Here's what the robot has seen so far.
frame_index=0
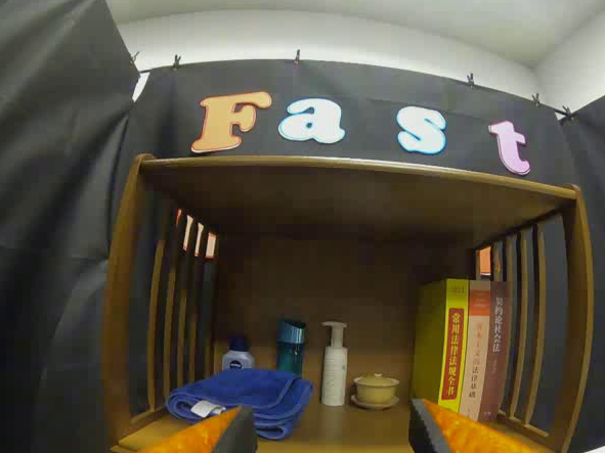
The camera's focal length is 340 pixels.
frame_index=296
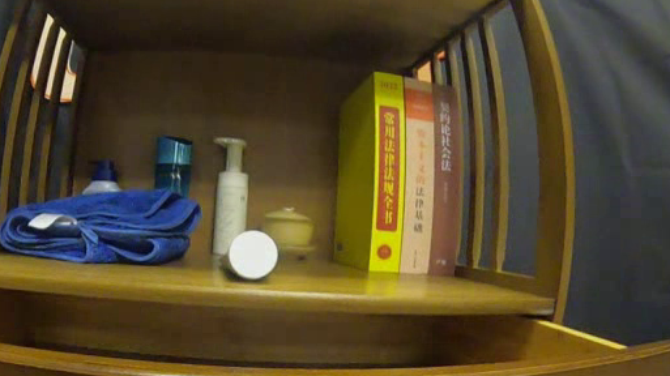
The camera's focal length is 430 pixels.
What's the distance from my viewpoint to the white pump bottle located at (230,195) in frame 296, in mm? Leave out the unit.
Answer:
665
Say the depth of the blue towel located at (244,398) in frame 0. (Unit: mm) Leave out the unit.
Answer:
443
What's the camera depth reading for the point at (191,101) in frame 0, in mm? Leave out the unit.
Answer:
1318
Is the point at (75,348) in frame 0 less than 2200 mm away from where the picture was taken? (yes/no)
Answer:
yes
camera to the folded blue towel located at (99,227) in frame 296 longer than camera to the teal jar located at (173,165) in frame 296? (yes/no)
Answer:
no
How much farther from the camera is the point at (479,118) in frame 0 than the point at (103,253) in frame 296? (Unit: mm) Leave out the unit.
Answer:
835
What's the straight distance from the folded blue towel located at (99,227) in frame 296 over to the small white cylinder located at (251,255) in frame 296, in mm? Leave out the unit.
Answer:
165
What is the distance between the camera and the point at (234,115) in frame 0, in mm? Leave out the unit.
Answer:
1271
